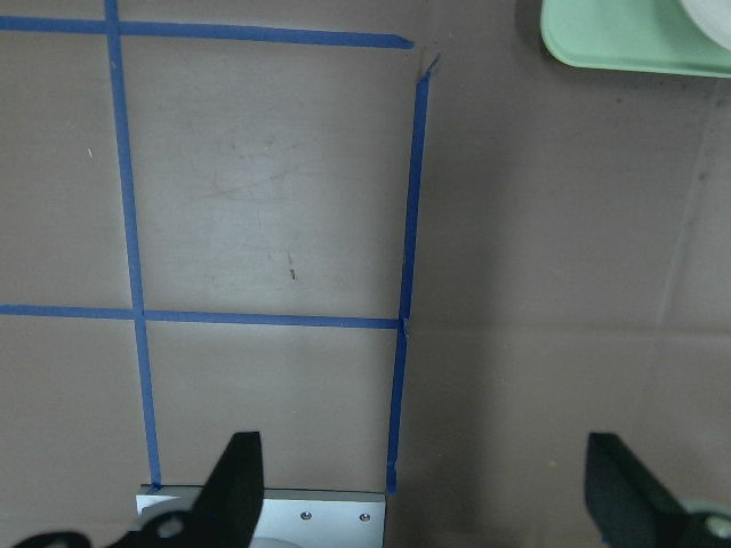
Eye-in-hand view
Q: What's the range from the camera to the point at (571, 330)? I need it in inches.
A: 20.0 inches
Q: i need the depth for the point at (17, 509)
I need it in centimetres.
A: 56.3 centimetres
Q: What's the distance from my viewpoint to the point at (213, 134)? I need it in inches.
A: 17.3 inches
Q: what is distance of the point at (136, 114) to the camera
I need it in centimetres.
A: 43.3 centimetres
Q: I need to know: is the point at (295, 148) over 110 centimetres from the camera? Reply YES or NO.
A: NO
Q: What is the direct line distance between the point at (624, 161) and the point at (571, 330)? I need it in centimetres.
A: 16.1 centimetres
